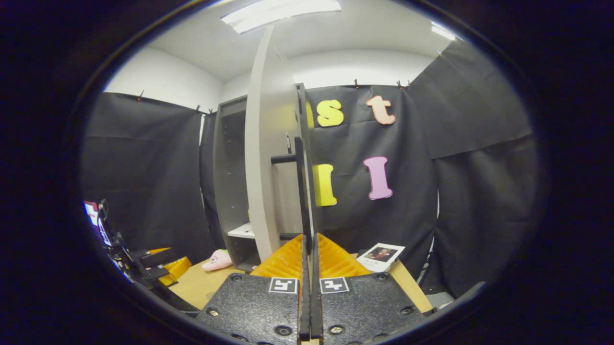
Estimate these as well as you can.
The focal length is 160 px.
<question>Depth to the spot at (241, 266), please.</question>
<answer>I'd say 53.2 centimeters.</answer>
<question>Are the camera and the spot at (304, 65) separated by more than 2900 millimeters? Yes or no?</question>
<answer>no</answer>
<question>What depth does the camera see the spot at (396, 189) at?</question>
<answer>Maybe 87.5 centimeters.</answer>
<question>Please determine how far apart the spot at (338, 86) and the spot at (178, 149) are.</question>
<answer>approx 141.9 centimeters</answer>
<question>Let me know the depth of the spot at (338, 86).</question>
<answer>The camera is 102.4 centimeters from the spot at (338, 86).</answer>
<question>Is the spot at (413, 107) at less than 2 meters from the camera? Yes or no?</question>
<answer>yes</answer>
